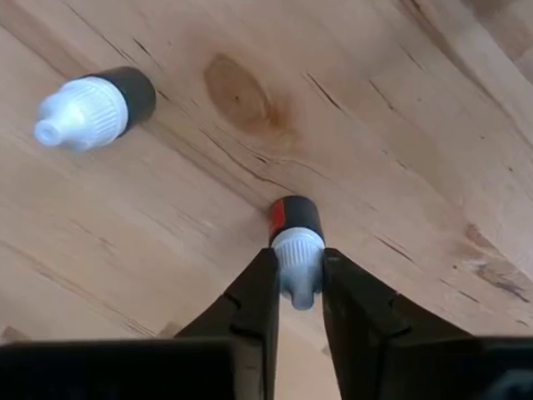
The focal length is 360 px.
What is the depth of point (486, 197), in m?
0.132
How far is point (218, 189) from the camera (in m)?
0.134
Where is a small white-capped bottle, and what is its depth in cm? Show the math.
Pixel: (102, 101)
Edge pixels: (83, 77), (105, 144)
Size in the image = sqrt((105 - 83)**2 + (144 - 77)**2) = 71 px
Real size ~ 1.8 cm
Distance from the camera = focal length * real size / size in the image = 360 * 1.8 / 71 = 9.1 cm
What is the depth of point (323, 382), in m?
0.176
